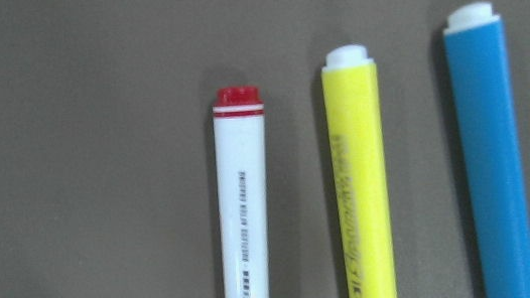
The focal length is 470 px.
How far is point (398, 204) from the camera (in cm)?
15.8
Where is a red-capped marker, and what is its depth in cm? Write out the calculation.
Position in the image: (238, 109)
Edge pixels: (224, 273), (267, 272)
Size in pixels = √((267 − 224)² + (273 − 272)²) = 43 px
Actual size ≈ 1.4 cm
Depth = focal length × actual size ÷ size in pixels = 470 × 1.4 ÷ 43 = 15.3 cm
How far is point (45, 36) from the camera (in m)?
0.150
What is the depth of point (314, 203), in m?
0.160
